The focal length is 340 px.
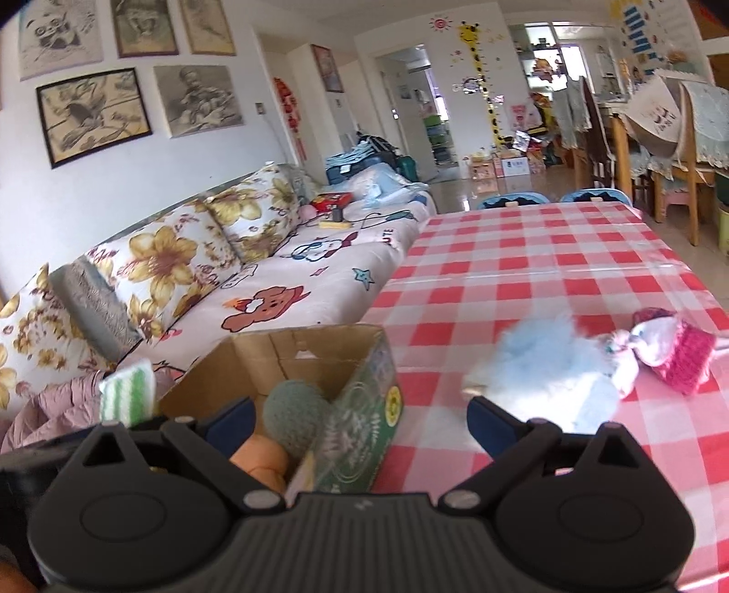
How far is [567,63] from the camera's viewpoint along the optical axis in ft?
9.927

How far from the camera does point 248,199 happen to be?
1.303 metres

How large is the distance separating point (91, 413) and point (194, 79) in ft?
5.607

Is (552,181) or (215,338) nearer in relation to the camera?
(215,338)

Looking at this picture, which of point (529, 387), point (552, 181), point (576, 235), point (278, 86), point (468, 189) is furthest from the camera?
point (468, 189)

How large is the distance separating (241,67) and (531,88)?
3.632 m

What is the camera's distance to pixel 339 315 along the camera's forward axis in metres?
0.806

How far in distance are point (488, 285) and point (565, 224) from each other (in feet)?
1.074

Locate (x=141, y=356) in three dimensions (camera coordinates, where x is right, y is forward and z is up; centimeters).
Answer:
(-65.1, 84.7, -10.4)

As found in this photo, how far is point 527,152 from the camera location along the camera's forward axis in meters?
3.186

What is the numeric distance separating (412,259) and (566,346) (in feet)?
1.665

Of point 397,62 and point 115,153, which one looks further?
point 397,62

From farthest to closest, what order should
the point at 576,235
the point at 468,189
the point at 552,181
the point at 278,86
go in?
the point at 468,189
the point at 552,181
the point at 278,86
the point at 576,235

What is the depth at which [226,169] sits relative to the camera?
1.568m

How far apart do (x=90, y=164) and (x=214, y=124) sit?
2.522 ft

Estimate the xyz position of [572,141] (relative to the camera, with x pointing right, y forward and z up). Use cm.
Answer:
(148.2, 182.8, 126.6)

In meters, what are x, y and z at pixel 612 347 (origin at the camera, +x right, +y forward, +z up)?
(0.223, 0.245, -0.024)

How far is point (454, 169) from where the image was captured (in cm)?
431.4

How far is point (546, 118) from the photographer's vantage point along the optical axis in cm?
292.8

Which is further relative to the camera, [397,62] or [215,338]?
[397,62]

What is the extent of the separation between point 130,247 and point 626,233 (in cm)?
131.2

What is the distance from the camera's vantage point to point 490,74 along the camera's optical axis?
9.750ft

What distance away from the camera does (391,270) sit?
1.094 meters
